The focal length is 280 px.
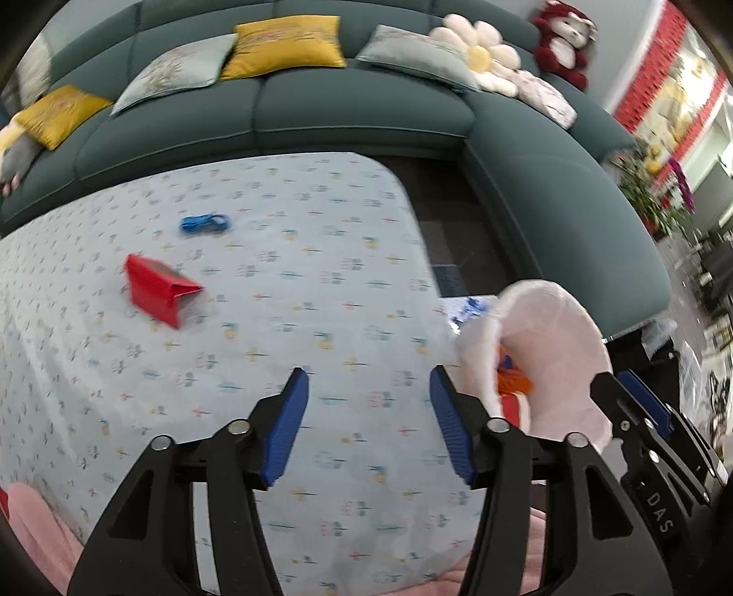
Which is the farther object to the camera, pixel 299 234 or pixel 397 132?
pixel 397 132

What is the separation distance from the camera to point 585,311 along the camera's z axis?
0.319 metres

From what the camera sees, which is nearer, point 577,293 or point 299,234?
point 299,234

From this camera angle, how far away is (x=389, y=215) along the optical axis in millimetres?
364

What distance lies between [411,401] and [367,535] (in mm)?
138

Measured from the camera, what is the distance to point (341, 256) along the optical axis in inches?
12.59

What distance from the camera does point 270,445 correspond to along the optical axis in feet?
0.236

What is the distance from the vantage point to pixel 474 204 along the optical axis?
1087 mm

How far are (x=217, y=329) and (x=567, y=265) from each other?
25.82 inches

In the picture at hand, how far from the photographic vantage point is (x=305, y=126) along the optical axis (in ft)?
2.239

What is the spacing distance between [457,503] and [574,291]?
50.8cm

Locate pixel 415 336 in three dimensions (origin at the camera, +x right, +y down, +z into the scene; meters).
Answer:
(0.049, 0.039, 0.287)

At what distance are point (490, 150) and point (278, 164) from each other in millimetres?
643

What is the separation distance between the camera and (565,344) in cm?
35.9

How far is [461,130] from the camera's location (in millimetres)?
777

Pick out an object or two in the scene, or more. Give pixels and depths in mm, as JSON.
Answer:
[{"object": "bin", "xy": [550, 362], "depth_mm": 394}, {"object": "patterned tablecloth", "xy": [298, 284], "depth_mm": 296}, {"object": "red folded paper scrap", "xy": [158, 290], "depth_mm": 228}, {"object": "small blue wrapper", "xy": [204, 224], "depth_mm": 306}]

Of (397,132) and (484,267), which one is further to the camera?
(484,267)

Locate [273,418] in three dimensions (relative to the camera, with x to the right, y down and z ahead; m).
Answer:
(-0.031, 0.039, 0.083)
